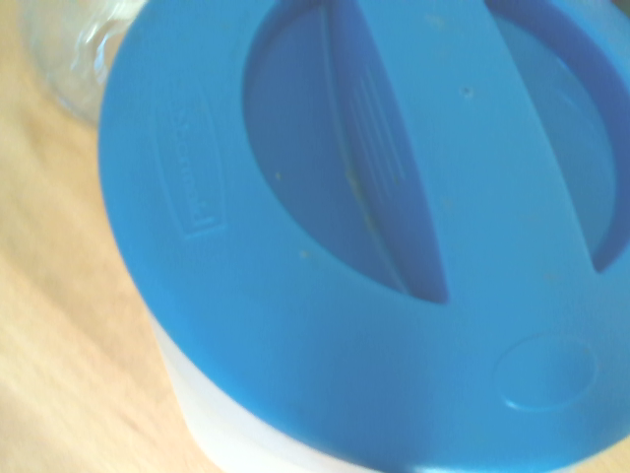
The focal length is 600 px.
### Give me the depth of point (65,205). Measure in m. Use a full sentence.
Seen from the camera, point (65,205) lies at a depth of 0.364 m.

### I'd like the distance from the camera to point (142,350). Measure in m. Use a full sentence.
Point (142,350) is at a depth of 0.389 m.

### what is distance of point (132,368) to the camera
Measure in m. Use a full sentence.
From the viewpoint of this photo, point (132,368) is 0.389 m away.

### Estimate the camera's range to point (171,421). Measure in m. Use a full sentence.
From the viewpoint of this photo, point (171,421) is 0.400 m away.

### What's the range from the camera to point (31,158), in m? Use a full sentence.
The camera is separated from point (31,158) by 0.355 m.

